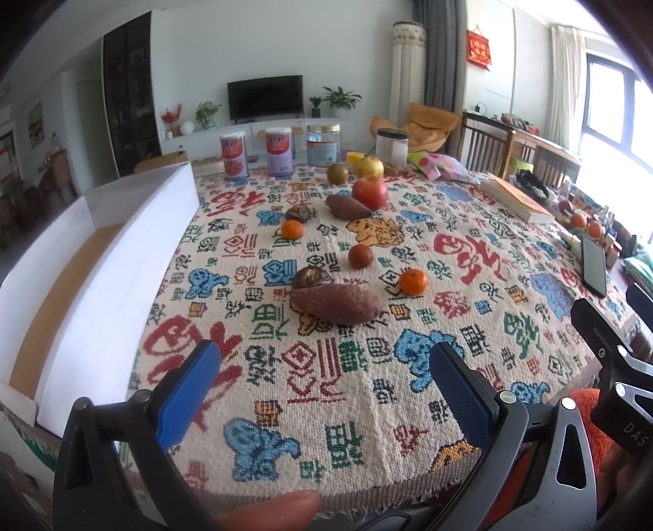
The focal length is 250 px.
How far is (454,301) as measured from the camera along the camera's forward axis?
0.275 meters

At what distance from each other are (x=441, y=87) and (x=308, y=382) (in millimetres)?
2956

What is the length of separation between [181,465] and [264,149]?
2973 mm

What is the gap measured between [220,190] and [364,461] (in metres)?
0.568

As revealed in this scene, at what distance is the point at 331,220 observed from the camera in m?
0.417

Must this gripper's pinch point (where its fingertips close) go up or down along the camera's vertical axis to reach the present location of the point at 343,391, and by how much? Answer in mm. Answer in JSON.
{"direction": "down", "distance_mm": 67}

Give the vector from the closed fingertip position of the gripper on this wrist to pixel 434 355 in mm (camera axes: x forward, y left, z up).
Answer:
(-26, -51, -5)

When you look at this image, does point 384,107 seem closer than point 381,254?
No

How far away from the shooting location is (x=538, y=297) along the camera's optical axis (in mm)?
270

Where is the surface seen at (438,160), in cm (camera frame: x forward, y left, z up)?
(58.9, -31.3, 29.9)

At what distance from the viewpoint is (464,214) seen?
1.488 feet

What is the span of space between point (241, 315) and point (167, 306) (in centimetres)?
10.3

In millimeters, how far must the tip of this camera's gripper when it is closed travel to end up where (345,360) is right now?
103

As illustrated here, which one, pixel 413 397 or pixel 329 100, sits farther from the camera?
pixel 329 100

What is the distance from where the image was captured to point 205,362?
0.308 ft

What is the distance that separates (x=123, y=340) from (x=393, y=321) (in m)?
0.284

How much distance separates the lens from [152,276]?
0.883 ft

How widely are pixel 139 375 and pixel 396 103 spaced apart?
3.106 meters

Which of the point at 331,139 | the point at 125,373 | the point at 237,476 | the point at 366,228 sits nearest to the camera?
the point at 237,476

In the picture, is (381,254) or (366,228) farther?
(366,228)

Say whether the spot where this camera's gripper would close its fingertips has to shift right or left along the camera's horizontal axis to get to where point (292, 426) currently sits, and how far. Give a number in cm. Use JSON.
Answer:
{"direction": "left", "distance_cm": 2.5}

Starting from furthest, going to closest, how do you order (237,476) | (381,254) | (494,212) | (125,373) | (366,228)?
(494,212) → (366,228) → (381,254) → (125,373) → (237,476)

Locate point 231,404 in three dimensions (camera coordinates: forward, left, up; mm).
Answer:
(183, 79, -114)

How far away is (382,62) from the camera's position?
2.169 meters

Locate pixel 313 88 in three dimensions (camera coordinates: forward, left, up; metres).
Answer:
(2.350, 0.120, 2.084)

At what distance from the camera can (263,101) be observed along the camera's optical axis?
2.360 metres

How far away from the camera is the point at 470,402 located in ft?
0.226
